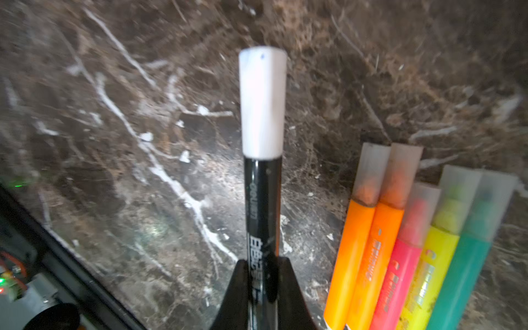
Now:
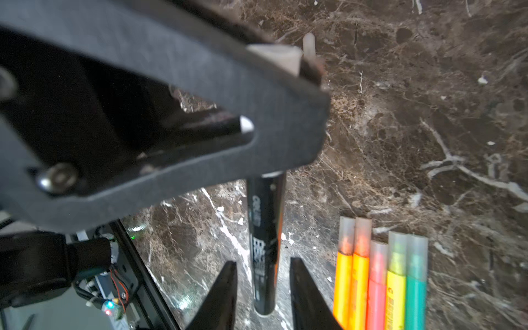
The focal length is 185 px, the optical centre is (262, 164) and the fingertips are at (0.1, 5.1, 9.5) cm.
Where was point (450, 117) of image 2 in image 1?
out of view
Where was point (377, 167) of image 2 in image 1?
[450, 46]
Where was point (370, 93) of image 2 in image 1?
out of view
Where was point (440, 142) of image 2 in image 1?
out of view
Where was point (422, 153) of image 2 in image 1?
out of view
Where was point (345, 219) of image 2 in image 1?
[373, 148]
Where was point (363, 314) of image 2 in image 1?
[379, 284]
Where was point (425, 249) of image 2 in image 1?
[508, 193]
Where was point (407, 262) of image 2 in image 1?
[469, 214]
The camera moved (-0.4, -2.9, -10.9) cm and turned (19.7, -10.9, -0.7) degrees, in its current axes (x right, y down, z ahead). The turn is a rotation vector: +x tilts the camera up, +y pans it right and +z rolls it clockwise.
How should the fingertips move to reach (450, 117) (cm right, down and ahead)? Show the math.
Match in image 1: out of view, so can't triangulate
Depth by eye ≈ 18.3 cm
Right of the camera ≈ 18.7 cm
Down from the camera ≈ -4.3 cm
Offset = (right, down, depth) - fingertips = (18.7, -4.3, 18.3) - (0.1, 5.1, 9.5) = (18.6, -9.4, 8.8) cm
If I closed now, would that point be between the fingertips? no
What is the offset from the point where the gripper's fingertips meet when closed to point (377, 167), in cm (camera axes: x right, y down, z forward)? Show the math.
Match in image 1: (450, 46)
Lens distortion: small
Corrected for the turn = (450, 46) rotated by (-19.7, 10.9, 0.7) degrees = (498, 108)
Parallax in x = 498 - 377 = 121 px
Pixels from centre = 498 - 262 = 236 px
Depth = (focal length * move right - pixels from centre * move ahead) / parallax = (185 * (-0.4) - 236 * (-10.9)) / 121 = (-74 - (-2572.4)) / 121 = 2498.4 / 121 = 20.6 cm
Right of the camera = (x - centre x) * depth / focal length = (377 - 262) * 20.6 / 185 = 12.8 cm
Down from the camera = (y - centre y) * depth / focal length = (167 - 164) * 20.6 / 185 = 0.3 cm
Offset = (right, down, depth) - fingertips = (12.8, 0.3, 20.6) - (0.1, 5.1, 9.5) = (12.7, -4.8, 11.1) cm
If I closed now, would that point be between the fingertips? no
